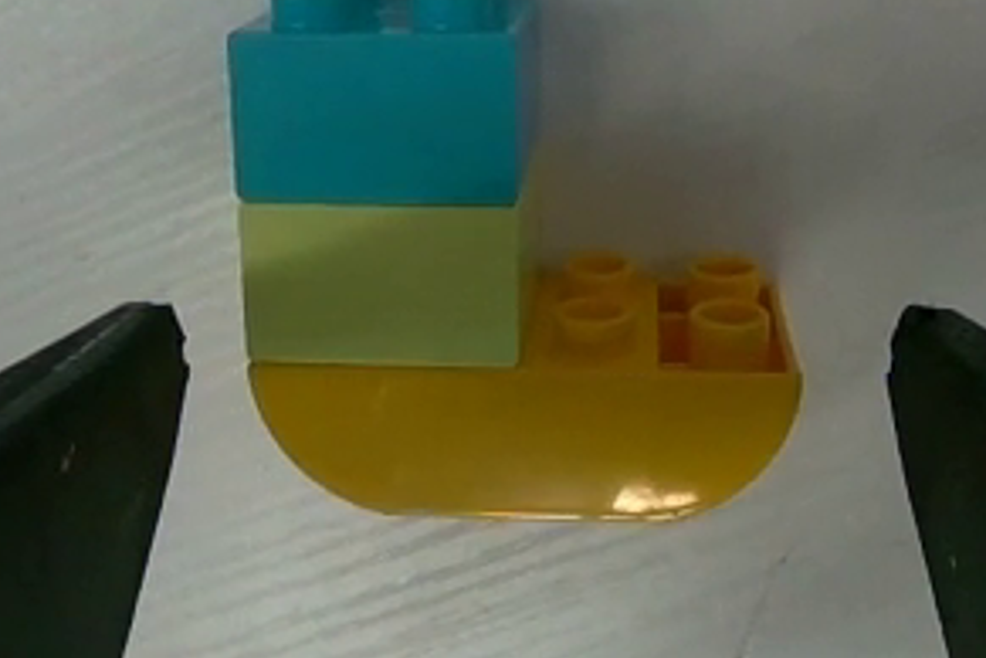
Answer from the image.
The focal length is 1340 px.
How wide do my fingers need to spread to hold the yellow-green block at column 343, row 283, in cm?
The width of the yellow-green block at column 343, row 283 is 1.8 cm.
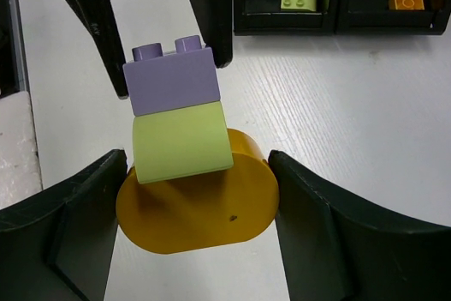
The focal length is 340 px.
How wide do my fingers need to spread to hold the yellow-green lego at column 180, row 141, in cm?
The width of the yellow-green lego at column 180, row 141 is 3.1 cm.
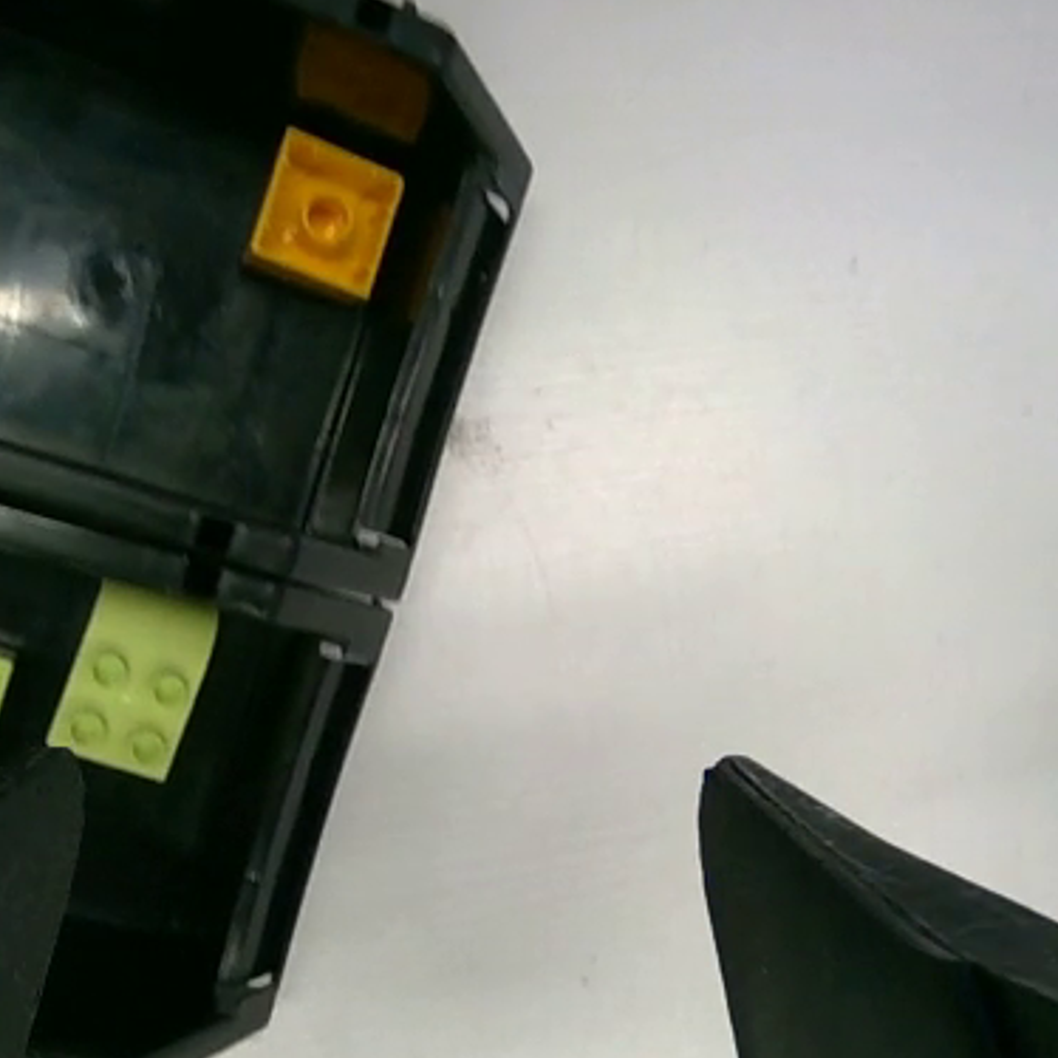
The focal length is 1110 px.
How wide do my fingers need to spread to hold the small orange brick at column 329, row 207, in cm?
The width of the small orange brick at column 329, row 207 is 3.1 cm.
